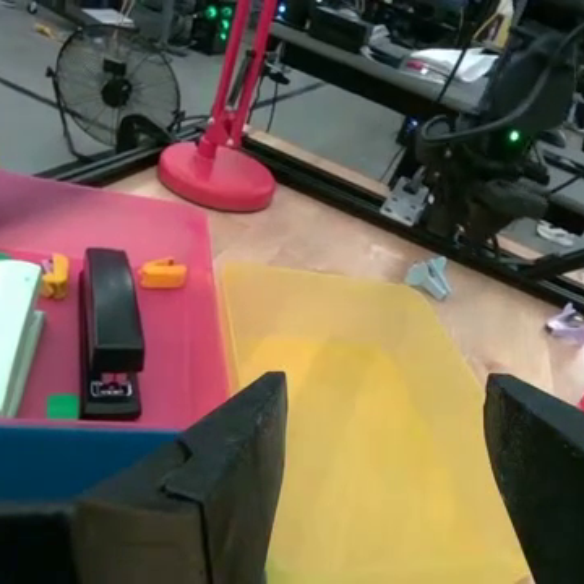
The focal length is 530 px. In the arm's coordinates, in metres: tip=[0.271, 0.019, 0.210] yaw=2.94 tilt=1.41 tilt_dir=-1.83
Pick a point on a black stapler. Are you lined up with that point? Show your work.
Black stapler: at (111, 331)
Spot straight below the gripper: below the image
Error right in the image ~ -0.104 m
Error up in the image ~ 0.185 m
Image right, in the arm's axes = (cos(yaw), sin(yaw)) = (cos(2.94), sin(2.94)) = (-0.980, 0.200)
Image up, in the arm's axes = (-sin(yaw), cos(yaw)) = (-0.200, -0.980)
Move = error right * image right + error up * image up = -0.104 * (-0.980, 0.200) + 0.185 * (-0.200, -0.980) = (0.065, -0.202) m
Target = tip + move = (0.271, 0.019) + (0.065, -0.202) = (0.336, -0.183) m
Length of the move = sqrt(0.065**2 + (-0.202)**2) = 0.212 m
Lined up (within 0.02 m)? 0.212 >= 0.02, so no
